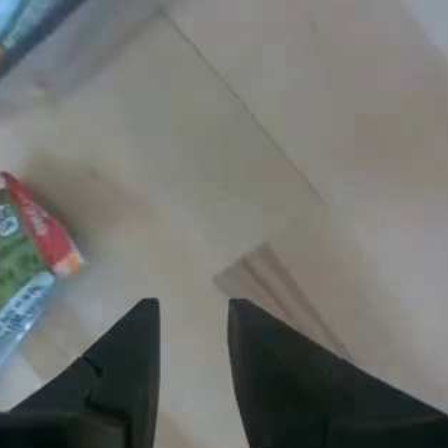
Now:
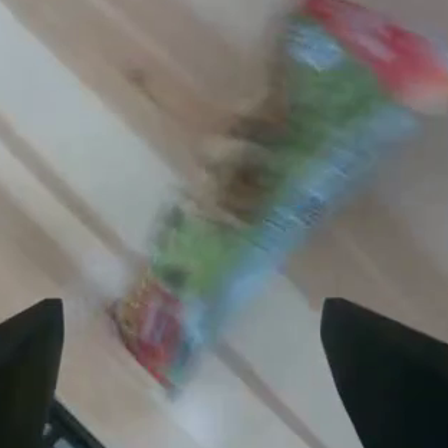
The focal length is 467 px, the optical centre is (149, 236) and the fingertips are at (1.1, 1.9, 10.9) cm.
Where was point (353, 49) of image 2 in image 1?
[26, 225]
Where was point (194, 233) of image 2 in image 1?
out of view
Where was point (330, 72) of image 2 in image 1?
[10, 237]
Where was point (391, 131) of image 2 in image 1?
[45, 280]
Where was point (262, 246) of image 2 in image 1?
out of view
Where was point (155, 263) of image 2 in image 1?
out of view
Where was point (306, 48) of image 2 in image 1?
[0, 218]
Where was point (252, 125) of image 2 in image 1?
out of view
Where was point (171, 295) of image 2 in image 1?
out of view
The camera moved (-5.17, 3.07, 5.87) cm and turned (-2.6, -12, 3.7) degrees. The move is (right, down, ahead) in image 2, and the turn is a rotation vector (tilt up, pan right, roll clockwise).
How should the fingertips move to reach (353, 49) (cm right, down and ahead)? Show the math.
Same point in image 1: (26, 225)
Lens distortion: small
Without the rotation = (26, 225) rotated by (2.6, 12, -3.7) degrees = (125, 209)
Shift in x = 125 - 353 = -228 px
Pixels from centre = 125 - 149 = -24 px
Depth = (focal length * move right - pixels from centre * move ahead) / shift = (467 * (-5.17) - (-24) * 5.87) / (-228) = (-2414.39 - (-140.88)) / (-228) = -2273.51 / (-228) = 10.0 cm
Right of the camera = (x - centre x) * depth / focal length = (353 - 149) * 10.0 / 467 = 4.4 cm
Down from the camera = (y - centre y) * depth / focal length = (49 - 236) * 10.0 / 467 = -4.0 cm
Offset = (right, down, depth) - fingertips = (4.4, -4.0, 10.0) - (1.1, 1.9, 10.9) = (3.3, -5.9, -0.9) cm
Between the fingers? no
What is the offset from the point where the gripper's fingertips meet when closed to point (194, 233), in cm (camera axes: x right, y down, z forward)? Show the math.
Same point in image 1: out of view, so can't triangulate
Estimated depth ~ 12.7 cm
Right of the camera = (x - centre x) * depth / focal length = (194 - 149) * 12.7 / 467 = 1.2 cm
Down from the camera = (y - centre y) * depth / focal length = (233 - 236) * 12.7 / 467 = -0.1 cm
Offset = (right, down, depth) - fingertips = (1.2, -0.1, 12.7) - (1.1, 1.9, 10.9) = (0.1, -2.0, 1.8) cm
Between the fingers? no
